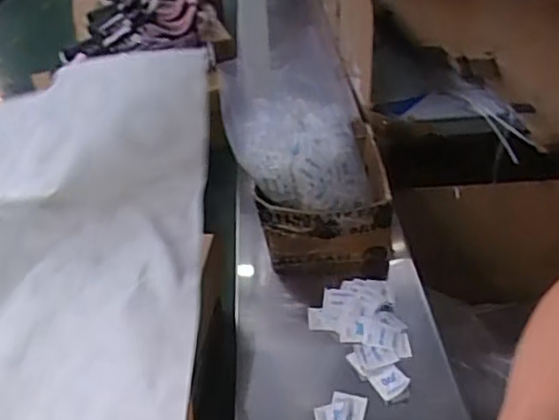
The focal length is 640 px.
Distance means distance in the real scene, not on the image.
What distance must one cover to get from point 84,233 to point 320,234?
35.9 cm

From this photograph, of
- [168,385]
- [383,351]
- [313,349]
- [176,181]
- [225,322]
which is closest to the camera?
[168,385]

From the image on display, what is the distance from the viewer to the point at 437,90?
4.155ft

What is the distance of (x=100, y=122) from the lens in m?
0.475

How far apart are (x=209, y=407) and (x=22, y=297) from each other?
0.997 feet

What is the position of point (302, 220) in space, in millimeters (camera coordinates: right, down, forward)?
(29, 12, 775)

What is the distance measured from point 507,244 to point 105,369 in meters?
0.969

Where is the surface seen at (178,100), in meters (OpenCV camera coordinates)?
(-0.078, -0.084, 0.488)

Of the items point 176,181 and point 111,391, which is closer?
point 111,391

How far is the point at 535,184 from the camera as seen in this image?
3.894 feet

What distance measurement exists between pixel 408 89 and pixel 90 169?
0.866 metres

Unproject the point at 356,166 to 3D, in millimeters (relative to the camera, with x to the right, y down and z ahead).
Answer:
(97, -55, 794)

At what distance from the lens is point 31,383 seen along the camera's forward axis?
462 mm

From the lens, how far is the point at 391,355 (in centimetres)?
69.1

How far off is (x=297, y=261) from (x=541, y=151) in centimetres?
55.1

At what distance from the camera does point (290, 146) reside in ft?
2.504

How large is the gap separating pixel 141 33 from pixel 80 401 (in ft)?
2.637

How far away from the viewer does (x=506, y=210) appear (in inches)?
47.77

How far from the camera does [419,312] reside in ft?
2.411

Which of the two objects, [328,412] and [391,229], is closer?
[328,412]

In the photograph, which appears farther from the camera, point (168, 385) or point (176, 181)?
point (176, 181)

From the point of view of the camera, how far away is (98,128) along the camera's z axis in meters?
0.476

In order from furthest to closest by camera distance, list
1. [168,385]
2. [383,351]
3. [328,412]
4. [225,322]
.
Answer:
1. [225,322]
2. [383,351]
3. [328,412]
4. [168,385]
